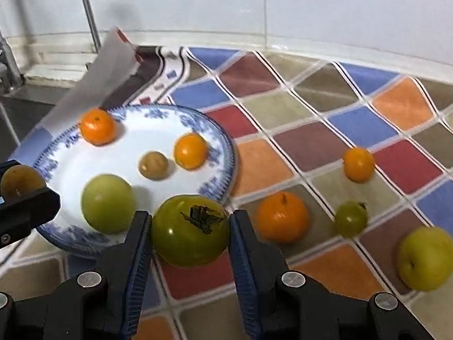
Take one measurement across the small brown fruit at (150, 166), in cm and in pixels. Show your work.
Physical span: about 3.0 cm
Edge pixels: (138, 166), (170, 166)
Span in the image = 170 - 138 = 32 px
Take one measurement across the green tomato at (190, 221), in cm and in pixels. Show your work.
Physical span: about 2.7 cm
Edge pixels: (190, 194), (190, 267)
Span in the image = 267 - 194 = 73 px
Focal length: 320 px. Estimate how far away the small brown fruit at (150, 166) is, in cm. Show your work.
Depth = focal length * physical span / span in the image = 320 * 3.0 / 32 = 30.0 cm
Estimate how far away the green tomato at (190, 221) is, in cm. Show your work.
Depth = focal length * physical span / span in the image = 320 * 2.7 / 73 = 11.8 cm
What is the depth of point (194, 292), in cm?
21.3
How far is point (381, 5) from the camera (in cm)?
32.6
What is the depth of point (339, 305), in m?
0.070
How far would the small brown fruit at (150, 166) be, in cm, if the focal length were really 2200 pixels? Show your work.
Depth = focal length * physical span / span in the image = 2200 * 3.0 / 32 = 206.2 cm
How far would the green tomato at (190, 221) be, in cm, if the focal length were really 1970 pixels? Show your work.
Depth = focal length * physical span / span in the image = 1970 * 2.7 / 73 = 72.9 cm
